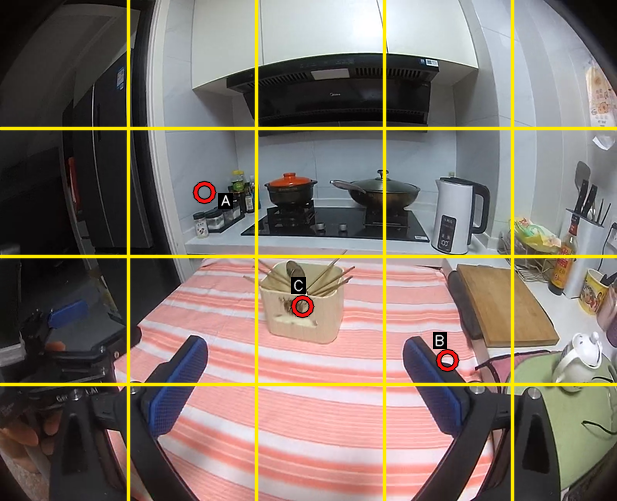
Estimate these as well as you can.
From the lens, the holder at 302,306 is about 45.5cm away.
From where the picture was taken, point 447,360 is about 38.0cm away.
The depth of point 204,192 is 105.6cm.
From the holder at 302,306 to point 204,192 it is 89.3cm.
